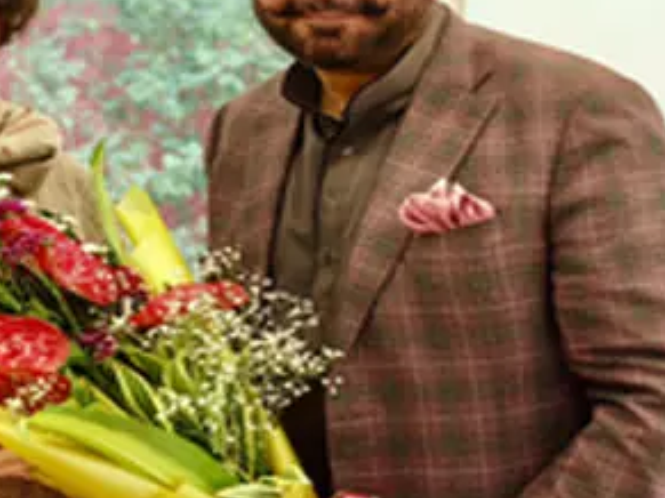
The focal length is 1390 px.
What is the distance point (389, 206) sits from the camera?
1591 mm

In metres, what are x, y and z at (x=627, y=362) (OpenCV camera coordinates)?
(0.32, 0.12, 1.54)

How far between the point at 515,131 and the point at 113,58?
1625 millimetres

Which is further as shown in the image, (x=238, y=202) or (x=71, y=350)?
(x=238, y=202)

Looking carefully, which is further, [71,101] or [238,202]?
[71,101]

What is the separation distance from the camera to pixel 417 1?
163cm

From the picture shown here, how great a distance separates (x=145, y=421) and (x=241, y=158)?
0.53 metres

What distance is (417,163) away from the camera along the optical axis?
1597 mm

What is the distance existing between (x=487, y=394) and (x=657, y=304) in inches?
8.4

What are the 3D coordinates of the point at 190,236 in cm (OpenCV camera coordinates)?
(-31, -3, 306)

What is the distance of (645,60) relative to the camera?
114 inches

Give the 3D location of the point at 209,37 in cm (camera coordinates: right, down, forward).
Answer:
(-27, -47, 304)

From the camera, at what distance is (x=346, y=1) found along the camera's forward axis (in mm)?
1587

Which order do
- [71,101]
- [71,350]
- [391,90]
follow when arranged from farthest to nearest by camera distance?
[71,101], [391,90], [71,350]

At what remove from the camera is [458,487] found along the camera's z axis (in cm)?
161

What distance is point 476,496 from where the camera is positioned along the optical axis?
161 cm

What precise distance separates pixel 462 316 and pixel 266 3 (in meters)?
0.43

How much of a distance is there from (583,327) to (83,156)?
1699 millimetres

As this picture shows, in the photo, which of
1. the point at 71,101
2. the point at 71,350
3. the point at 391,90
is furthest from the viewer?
the point at 71,101

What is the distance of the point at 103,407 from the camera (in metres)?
1.38

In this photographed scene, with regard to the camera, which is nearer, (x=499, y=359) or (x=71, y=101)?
(x=499, y=359)

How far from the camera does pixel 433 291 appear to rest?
1582 millimetres

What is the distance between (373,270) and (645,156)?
0.32 m
